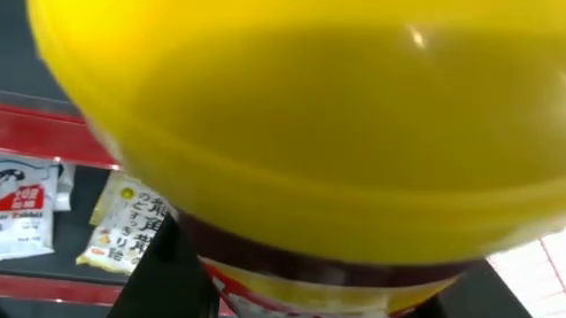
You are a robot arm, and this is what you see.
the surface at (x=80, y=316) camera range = 91.5 cm.
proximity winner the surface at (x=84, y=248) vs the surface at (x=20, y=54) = The surface at (x=20, y=54).
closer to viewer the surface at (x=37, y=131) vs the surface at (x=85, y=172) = The surface at (x=37, y=131).
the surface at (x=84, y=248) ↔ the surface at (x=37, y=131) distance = 41.0 cm.
